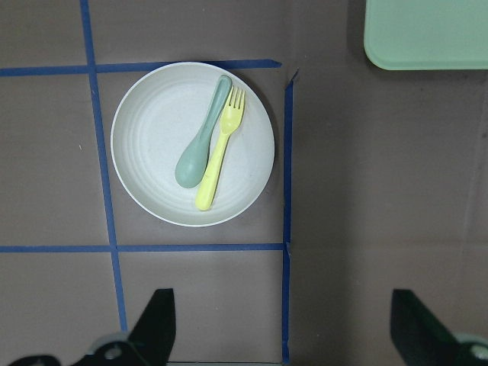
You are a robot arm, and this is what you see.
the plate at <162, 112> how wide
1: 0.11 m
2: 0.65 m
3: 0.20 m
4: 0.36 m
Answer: 3
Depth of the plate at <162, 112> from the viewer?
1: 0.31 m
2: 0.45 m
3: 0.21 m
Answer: 2
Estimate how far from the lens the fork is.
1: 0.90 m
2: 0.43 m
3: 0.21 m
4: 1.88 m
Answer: 2
